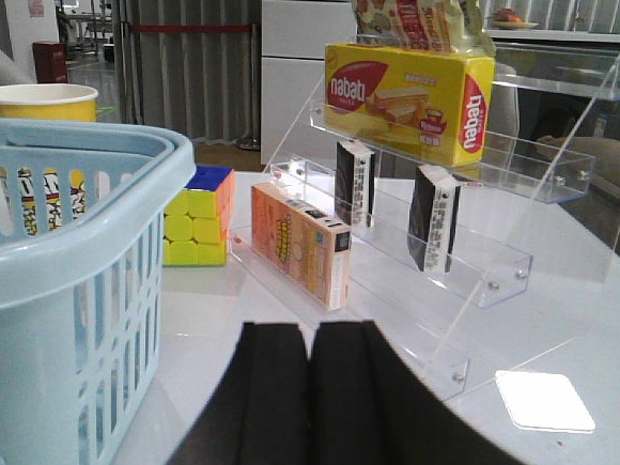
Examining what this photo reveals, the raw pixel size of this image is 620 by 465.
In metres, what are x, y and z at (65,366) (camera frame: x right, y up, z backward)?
(-0.108, -0.059, -0.234)

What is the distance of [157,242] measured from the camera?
34.8 cm

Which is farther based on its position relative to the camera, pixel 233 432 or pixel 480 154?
pixel 480 154

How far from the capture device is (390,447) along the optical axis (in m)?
0.079

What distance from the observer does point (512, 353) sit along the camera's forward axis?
1.533 ft

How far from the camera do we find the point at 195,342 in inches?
17.97

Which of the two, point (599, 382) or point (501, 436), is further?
point (599, 382)

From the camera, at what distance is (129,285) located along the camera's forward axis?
0.305 metres

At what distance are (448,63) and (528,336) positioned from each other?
0.256 m

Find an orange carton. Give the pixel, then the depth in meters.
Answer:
(300, 245), 0.515 meters

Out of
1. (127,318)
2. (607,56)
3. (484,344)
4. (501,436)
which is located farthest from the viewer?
(484,344)

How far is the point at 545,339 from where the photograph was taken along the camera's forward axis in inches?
19.24

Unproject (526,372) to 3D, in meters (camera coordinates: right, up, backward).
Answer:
(0.178, -0.115, -0.443)

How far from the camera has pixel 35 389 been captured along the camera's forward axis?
0.226m

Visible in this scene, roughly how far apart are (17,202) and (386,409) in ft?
1.251

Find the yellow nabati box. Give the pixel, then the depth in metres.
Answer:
(404, 87), 0.479 metres

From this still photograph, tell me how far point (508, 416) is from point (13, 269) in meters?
0.349

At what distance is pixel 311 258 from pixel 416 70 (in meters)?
0.195

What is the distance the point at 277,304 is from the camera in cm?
51.9

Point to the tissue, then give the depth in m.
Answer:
(433, 218), 0.411 m
